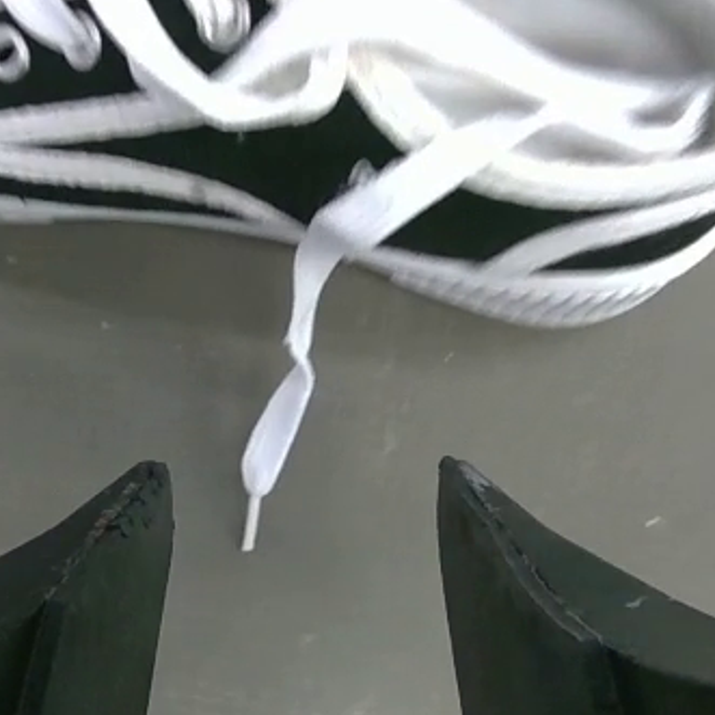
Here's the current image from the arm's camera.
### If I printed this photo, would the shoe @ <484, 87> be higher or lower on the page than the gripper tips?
Higher.

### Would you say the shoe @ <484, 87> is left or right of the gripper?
Right.

